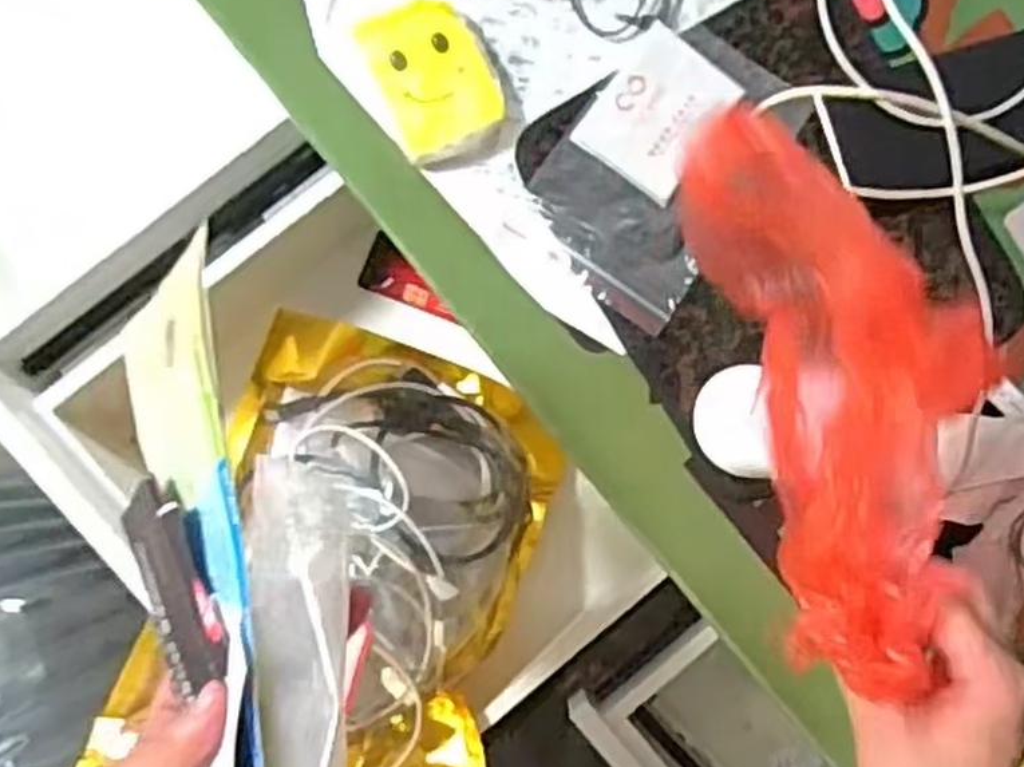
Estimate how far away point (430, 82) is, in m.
0.49
